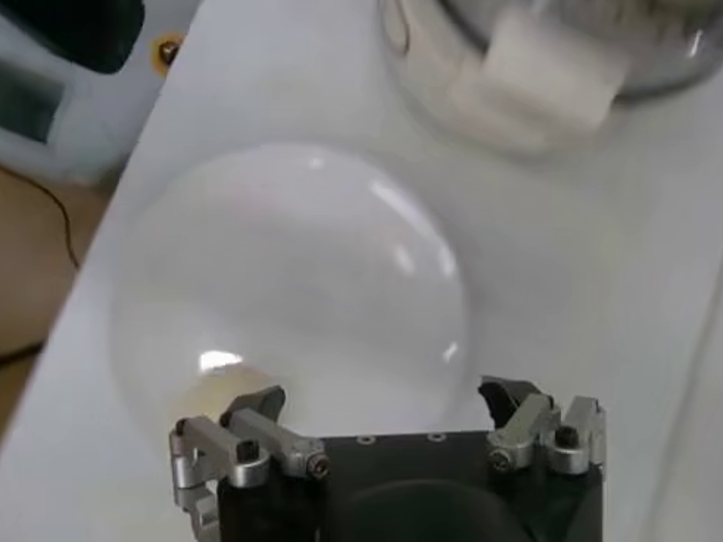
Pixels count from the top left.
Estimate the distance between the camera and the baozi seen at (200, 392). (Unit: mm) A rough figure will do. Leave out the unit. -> 426
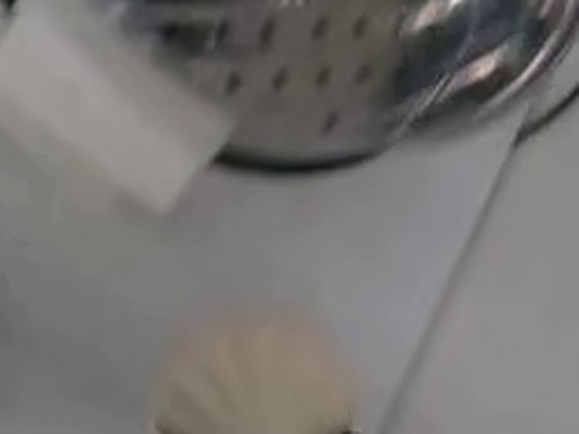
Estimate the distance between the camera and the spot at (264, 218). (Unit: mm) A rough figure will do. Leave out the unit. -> 521
